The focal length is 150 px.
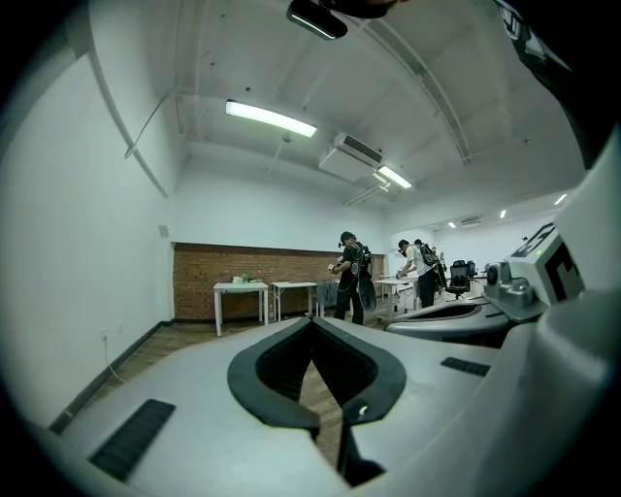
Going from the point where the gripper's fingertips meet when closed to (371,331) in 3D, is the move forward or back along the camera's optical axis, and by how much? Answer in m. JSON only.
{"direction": "back", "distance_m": 0.033}

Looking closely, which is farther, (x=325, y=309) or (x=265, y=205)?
(x=325, y=309)

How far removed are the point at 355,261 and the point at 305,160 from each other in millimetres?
2349

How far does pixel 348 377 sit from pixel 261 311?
9.394ft

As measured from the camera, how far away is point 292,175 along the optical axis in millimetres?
3135

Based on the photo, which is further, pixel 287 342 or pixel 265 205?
pixel 265 205

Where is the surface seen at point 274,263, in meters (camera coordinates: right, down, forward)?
(-0.675, 0.332, 2.860)

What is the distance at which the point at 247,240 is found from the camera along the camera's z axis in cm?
257.4

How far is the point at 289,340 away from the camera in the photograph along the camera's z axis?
7.8cm

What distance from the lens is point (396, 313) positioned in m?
2.626

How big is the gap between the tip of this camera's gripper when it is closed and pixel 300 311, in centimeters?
313.1

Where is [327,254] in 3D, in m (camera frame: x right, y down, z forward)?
(0.462, 0.191, 3.483)

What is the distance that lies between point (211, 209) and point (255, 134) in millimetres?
1540

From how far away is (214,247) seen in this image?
2.391m

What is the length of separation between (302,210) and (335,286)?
177.4 centimetres

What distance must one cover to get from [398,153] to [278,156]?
2567mm

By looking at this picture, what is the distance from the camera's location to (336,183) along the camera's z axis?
11.372 ft

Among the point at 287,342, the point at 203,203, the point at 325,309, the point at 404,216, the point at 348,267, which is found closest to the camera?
the point at 287,342

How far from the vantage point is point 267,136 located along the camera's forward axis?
2.189 metres

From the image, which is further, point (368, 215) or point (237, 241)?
point (368, 215)

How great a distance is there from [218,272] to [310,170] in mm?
2753

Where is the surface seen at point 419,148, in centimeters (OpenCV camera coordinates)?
(238.6, -212.0, 234.1)

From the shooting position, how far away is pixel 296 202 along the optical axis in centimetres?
315.8

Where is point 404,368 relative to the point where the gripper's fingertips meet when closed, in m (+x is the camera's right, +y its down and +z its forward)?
(0.028, -0.008, -0.070)

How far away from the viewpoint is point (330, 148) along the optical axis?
213.4cm

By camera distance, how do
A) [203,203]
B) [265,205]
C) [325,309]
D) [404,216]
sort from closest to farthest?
[203,203], [265,205], [325,309], [404,216]

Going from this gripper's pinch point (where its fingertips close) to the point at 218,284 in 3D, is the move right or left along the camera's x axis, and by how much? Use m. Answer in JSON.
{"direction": "left", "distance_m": 1.383}
